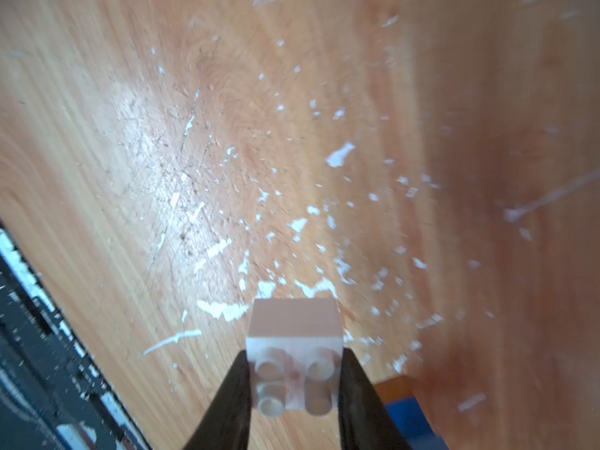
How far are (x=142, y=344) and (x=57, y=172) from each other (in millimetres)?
131

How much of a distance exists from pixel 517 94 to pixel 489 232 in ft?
0.30

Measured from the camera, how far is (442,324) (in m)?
0.22

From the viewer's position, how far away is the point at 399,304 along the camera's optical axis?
0.684 ft

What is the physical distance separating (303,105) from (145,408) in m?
0.26

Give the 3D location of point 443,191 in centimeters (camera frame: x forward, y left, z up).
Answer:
(18.4, -10.3, 2.3)

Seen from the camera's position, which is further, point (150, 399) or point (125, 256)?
point (150, 399)

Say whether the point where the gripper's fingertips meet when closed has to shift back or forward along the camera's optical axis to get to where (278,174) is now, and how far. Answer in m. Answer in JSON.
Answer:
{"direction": "forward", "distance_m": 0.074}

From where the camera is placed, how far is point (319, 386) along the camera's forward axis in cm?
8.9

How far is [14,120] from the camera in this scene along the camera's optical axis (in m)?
0.15

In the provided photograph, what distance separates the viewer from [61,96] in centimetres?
14.6

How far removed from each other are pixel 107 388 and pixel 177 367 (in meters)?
0.06

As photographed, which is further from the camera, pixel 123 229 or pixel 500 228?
pixel 500 228

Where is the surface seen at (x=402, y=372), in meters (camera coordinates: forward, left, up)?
(0.230, -0.091, -0.123)

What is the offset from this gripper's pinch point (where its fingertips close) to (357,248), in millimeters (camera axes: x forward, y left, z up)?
(95, -44, 32)

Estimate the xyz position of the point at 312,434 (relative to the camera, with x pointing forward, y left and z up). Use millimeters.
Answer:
(243, -11, -184)

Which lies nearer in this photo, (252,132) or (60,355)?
(252,132)

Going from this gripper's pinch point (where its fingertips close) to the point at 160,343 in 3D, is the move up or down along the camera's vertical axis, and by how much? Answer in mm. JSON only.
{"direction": "down", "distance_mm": 39}

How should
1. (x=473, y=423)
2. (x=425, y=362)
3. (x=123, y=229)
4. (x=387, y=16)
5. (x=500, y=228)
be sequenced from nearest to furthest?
1. (x=387, y=16)
2. (x=123, y=229)
3. (x=500, y=228)
4. (x=425, y=362)
5. (x=473, y=423)

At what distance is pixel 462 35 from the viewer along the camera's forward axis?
155 mm

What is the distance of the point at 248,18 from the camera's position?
0.468 feet

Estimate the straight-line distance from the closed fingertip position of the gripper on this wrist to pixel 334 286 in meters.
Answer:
0.11

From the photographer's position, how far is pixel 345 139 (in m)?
0.17

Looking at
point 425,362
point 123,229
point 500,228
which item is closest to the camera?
point 123,229

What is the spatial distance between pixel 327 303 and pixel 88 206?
171mm

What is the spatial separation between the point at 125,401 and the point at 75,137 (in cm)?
20.1

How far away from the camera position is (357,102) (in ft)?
0.53
